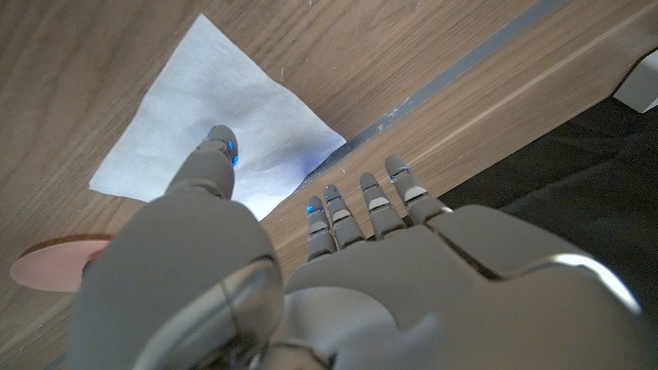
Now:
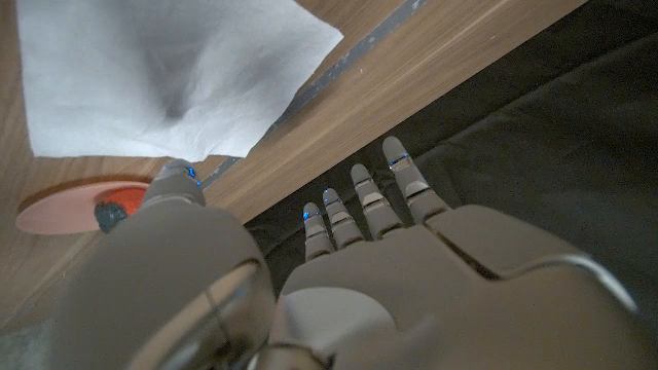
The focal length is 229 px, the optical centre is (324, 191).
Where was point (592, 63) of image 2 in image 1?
[558, 178]
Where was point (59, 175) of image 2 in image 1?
[72, 228]
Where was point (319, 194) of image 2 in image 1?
hidden
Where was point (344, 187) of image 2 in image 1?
hidden
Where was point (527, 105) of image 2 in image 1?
[510, 211]
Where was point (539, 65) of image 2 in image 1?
[511, 178]
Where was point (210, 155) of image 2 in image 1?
hidden
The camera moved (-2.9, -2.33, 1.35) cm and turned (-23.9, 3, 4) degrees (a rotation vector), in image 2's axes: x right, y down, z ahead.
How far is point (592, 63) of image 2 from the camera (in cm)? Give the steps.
Match in image 1: (558, 178)
Lens distortion: small, but non-square pixels can throw off triangulation
Depth ≈ 28.9 cm
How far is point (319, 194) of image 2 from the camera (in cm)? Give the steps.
Match in image 1: hidden, so can't triangulate
Depth ≈ 48.7 cm
